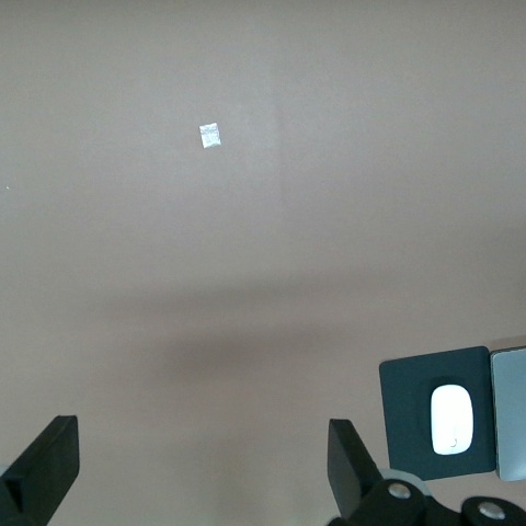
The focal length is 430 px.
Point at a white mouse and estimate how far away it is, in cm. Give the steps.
Position in the image: (450, 402)
Edge pixels: (431, 419), (472, 419)
Span in pixels = 472 - 431 = 41 px
Actual span ≈ 6.1 cm
Depth = focal length · actual span / span in pixels = 430 · 6.1 / 41 = 64.0 cm
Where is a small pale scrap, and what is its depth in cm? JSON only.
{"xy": [209, 130], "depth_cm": 57.7}
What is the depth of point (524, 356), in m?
0.617
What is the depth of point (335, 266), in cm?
60.5
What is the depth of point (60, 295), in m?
0.619
